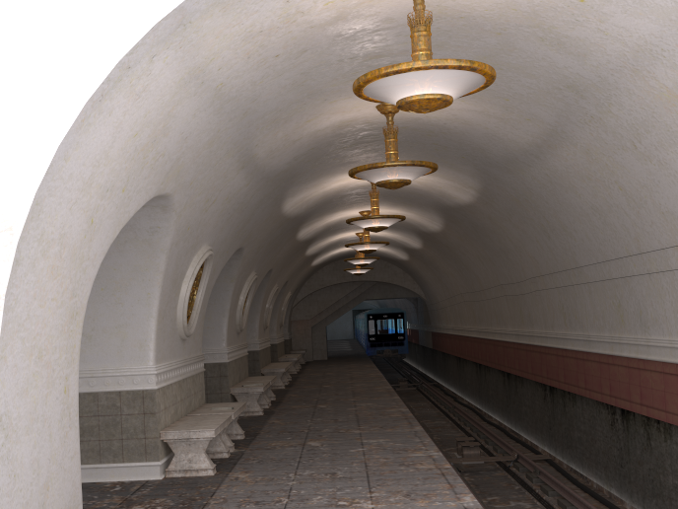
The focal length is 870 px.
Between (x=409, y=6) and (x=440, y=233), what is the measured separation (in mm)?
13582

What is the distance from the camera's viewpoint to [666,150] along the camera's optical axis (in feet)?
25.9

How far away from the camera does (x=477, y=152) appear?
1185 cm

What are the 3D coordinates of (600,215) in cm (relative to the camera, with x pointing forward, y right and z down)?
(1053, 307, -45)

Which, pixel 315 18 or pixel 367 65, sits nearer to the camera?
pixel 315 18

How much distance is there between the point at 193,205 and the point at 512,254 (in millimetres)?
8218

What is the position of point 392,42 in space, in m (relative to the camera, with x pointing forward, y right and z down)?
(7.77, 0.46, -1.84)

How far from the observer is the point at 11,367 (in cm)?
522

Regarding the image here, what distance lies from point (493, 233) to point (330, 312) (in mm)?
19811

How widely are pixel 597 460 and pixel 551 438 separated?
2.84 meters

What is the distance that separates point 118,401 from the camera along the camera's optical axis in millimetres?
9294

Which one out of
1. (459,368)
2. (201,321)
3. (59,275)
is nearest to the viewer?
(59,275)

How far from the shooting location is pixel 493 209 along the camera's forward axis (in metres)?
14.6

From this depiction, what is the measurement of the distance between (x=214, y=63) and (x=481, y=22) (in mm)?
2278

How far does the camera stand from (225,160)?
898 cm

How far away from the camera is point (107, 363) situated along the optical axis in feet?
30.6

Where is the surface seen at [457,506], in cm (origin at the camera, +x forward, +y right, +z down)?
(731, 100, 212)

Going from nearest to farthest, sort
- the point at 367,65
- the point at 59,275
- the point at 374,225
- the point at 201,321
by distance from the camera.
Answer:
the point at 59,275, the point at 367,65, the point at 201,321, the point at 374,225

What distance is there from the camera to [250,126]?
8625mm

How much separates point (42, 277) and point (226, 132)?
301 cm

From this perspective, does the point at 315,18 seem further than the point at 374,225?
No

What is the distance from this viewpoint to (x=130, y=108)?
5789 mm

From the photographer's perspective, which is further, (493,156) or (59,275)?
(493,156)
